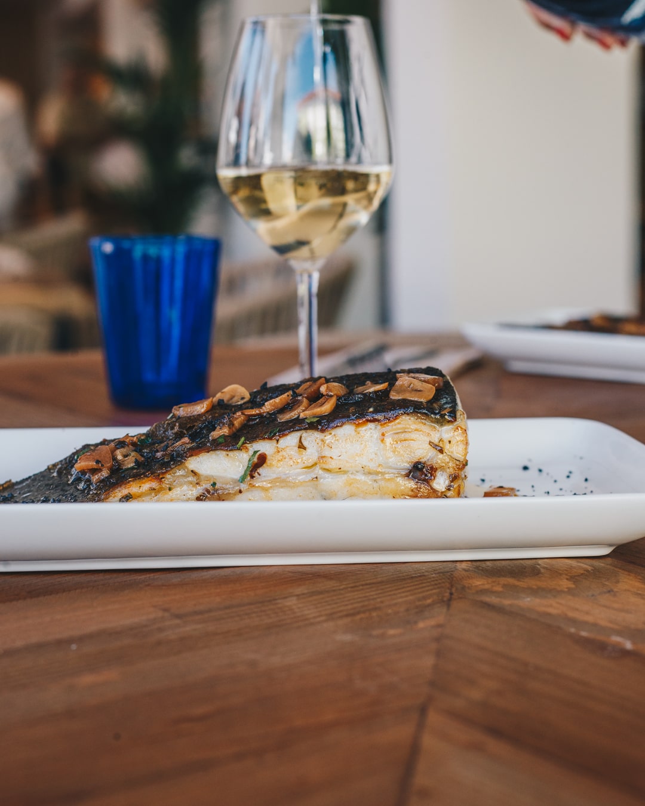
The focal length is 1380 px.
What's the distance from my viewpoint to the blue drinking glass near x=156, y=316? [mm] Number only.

792

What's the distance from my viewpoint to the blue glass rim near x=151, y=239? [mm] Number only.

789

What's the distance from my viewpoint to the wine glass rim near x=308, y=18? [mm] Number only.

711

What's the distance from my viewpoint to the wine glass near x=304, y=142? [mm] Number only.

718

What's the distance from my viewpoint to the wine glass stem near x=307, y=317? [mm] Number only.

747

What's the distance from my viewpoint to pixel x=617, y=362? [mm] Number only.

870

